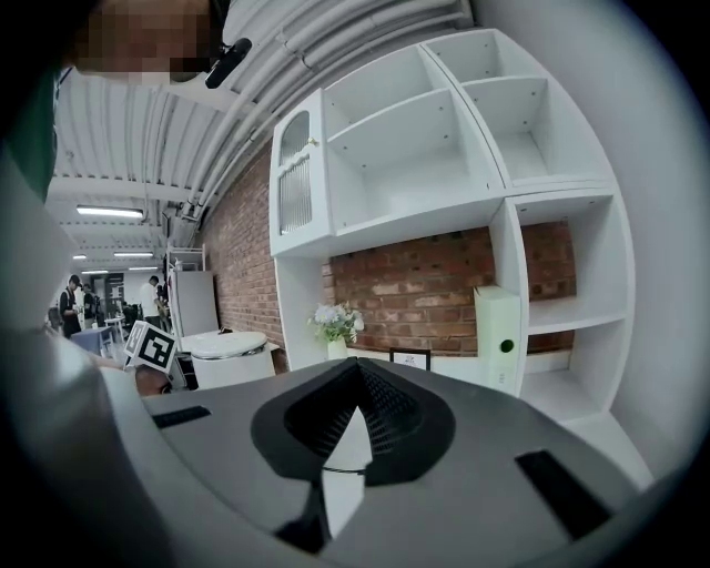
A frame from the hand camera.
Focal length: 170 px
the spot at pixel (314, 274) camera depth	76.9 cm
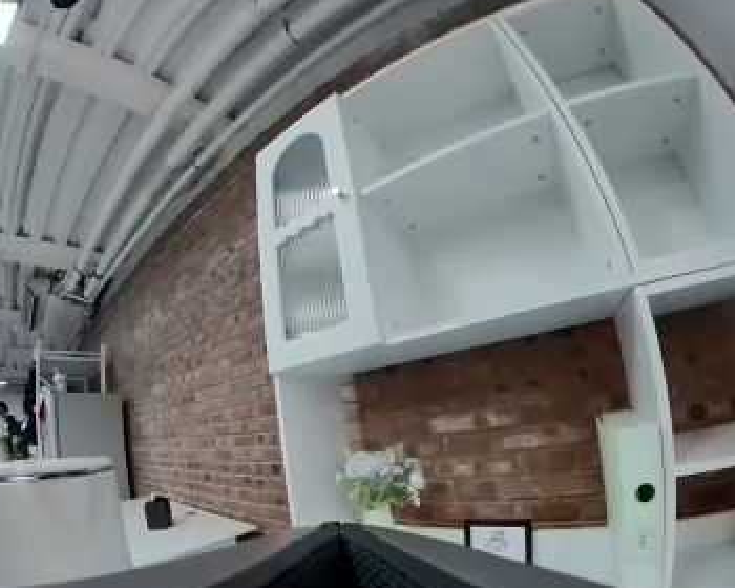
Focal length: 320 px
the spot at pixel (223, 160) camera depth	177.9 cm
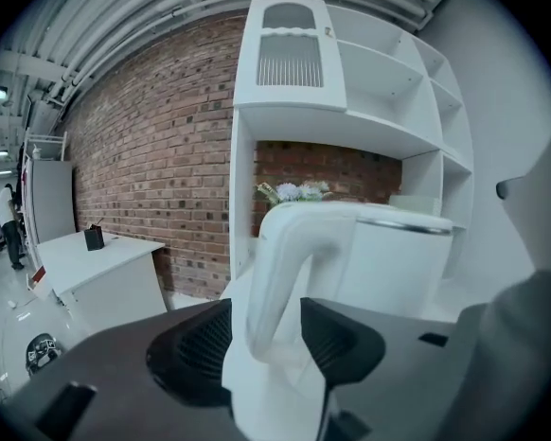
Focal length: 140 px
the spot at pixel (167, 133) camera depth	65.0 cm
